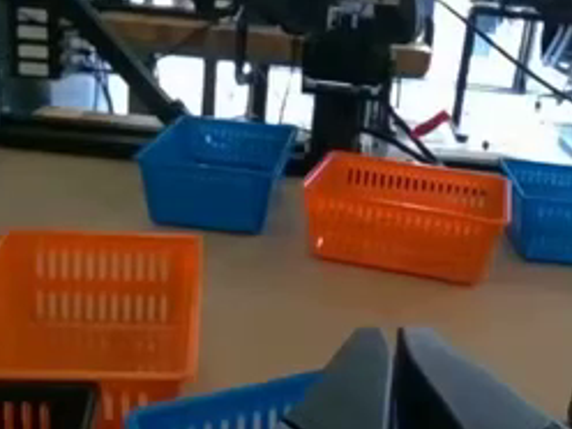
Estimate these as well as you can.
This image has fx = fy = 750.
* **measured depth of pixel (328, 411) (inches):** 3
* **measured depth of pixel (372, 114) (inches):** 30
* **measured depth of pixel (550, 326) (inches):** 22
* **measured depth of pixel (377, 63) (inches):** 28
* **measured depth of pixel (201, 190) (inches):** 27
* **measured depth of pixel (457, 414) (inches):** 3
